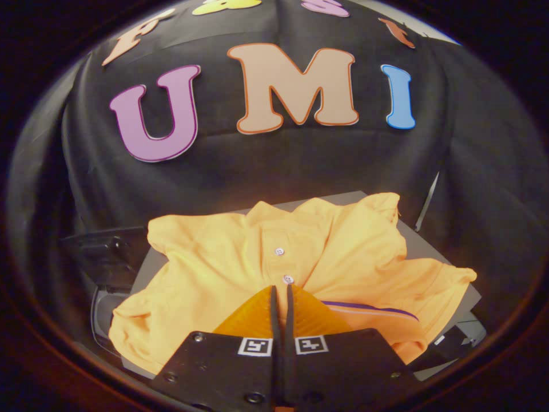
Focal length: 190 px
Query: So how far away from us is the spot at (213, 126) in this picture? Use mm.
Result: Depth: 410 mm.
Query: Does the spot at (307, 136) appear deeper in the image than the spot at (231, 113)? Reply YES or NO.
Result: YES
Query: Is it the spot at (305, 104) or the spot at (185, 195) that's closer to the camera?
Result: The spot at (305, 104) sits closer.
Query: Estimate the real-world distance between the spot at (177, 214) and the spot at (213, 126). Use mm.
Result: Roughly 322 mm in a straight line.
Query: Give the depth of the spot at (177, 214) relative to the camera. Use mm.
Result: Depth: 537 mm.
Query: The spot at (307, 136) is how far from the spot at (273, 148)? Use mm.
Result: ~97 mm
